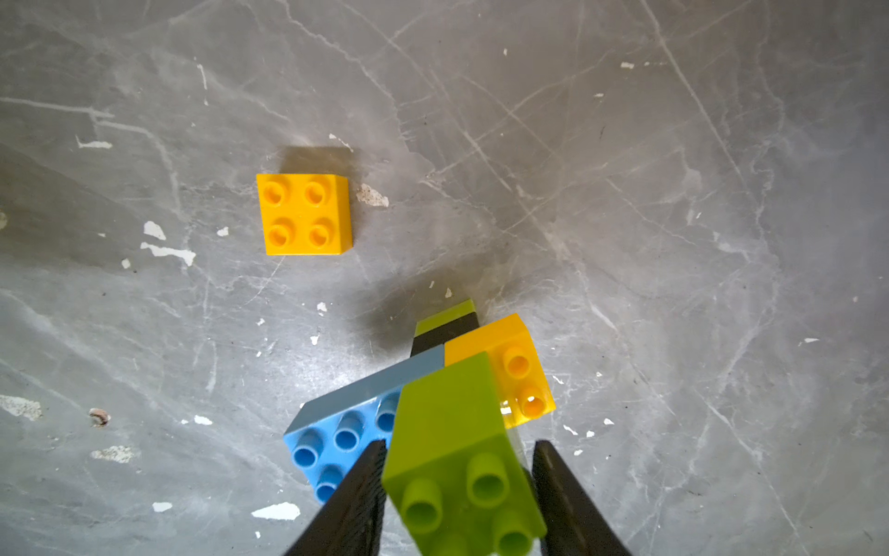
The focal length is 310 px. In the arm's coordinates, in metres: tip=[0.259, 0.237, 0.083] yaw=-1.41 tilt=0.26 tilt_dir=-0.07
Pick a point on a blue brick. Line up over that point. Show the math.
Blue brick: pixel (344, 420)
Going straight down, the gripper lands at: (458, 455)
Error right in the image ≈ -0.041 m
Error up in the image ≈ -0.002 m
Image right, in the arm's axes = (cos(yaw), sin(yaw)) = (cos(-1.41), sin(-1.41)) = (0.160, -0.987)
Image up, in the arm's axes = (-sin(yaw), cos(yaw)) = (0.987, 0.160)
Move = error right × image right + error up × image up = -0.041 × (0.160, -0.987) + (-0.002) × (0.987, 0.160) = (-0.009, 0.040) m
Goal = tip + move = (0.259, 0.237) + (-0.009, 0.040) = (0.250, 0.277) m
Length of the move = √((-0.009)² + 0.040²) = 0.041 m
Lined up already (within 0.02 m)? 0.041 ≥ 0.02, so no
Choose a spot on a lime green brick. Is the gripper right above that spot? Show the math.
Lime green brick: pixel (455, 479)
Going straight down, the gripper lands at: (458, 455)
Error right in the image ≈ -0.002 m
Error up in the image ≈ 0.013 m, ignoring height (the point only appears below the landing spot because of the viewpoint)
Image right, in the arm's axes = (cos(yaw), sin(yaw)) = (cos(-1.41), sin(-1.41)) = (0.160, -0.987)
Image up, in the arm's axes = (-sin(yaw), cos(yaw)) = (0.987, 0.160)
Move = error right × image right + error up × image up = -0.002 × (0.160, -0.987) + 0.013 × (0.987, 0.160) = (0.013, 0.004) m
Goal = tip + move = (0.259, 0.237) + (0.013, 0.004) = (0.272, 0.241) m
Length of the move = √(0.013² + 0.004²) = 0.014 m
Lined up (within 0.02 m)? 0.014 < 0.02, so yes
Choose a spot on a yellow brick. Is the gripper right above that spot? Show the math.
Yellow brick: pixel (303, 201)
Going straight down, the gripper lands at: (458, 455)
Error right in the image ≈ -0.062 m
Error up in the image ≈ 0.071 m
Image right, in the arm's axes = (cos(yaw), sin(yaw)) = (cos(-1.41), sin(-1.41)) = (0.160, -0.987)
Image up, in the arm's axes = (-sin(yaw), cos(yaw)) = (0.987, 0.160)
Move = error right × image right + error up × image up = -0.062 × (0.160, -0.987) + 0.071 × (0.987, 0.160) = (0.060, 0.073) m
Goal = tip + move = (0.259, 0.237) + (0.060, 0.073) = (0.319, 0.310) m
Length of the move = √(0.060² + 0.073²) = 0.094 m
Lined up (within 0.02 m)? 0.094 ≥ 0.02, so no
